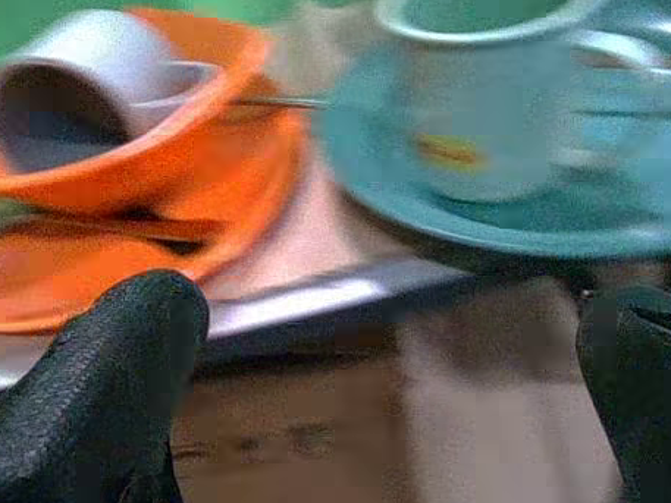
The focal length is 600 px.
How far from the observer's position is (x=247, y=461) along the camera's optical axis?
0.51 meters

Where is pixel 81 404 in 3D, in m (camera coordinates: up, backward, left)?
(-0.016, -0.063, 0.027)

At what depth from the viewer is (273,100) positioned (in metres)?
0.34

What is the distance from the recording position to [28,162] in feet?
0.94

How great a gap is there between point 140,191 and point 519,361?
772mm

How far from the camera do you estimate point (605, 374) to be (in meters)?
0.09

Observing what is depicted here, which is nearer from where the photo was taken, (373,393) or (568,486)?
(373,393)

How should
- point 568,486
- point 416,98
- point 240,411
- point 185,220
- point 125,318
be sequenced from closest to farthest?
point 125,318
point 416,98
point 185,220
point 240,411
point 568,486

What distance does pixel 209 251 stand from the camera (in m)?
0.27

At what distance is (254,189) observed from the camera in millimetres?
291

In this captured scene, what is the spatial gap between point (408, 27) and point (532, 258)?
106 millimetres

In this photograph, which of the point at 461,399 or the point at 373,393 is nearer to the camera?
the point at 373,393

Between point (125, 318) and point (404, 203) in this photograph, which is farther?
point (404, 203)

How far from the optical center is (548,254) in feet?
0.71

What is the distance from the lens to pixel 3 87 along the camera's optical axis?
270 mm

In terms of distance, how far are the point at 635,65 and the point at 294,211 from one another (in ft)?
0.51

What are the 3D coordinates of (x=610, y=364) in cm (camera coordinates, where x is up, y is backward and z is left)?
(-1.7, -8.9, -4.1)

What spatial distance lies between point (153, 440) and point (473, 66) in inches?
7.02

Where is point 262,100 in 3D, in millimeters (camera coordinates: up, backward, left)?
(85, -335, 41)

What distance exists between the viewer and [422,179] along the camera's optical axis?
26.8 cm

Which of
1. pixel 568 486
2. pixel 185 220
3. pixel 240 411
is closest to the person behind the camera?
pixel 185 220

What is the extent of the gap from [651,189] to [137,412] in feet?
0.80
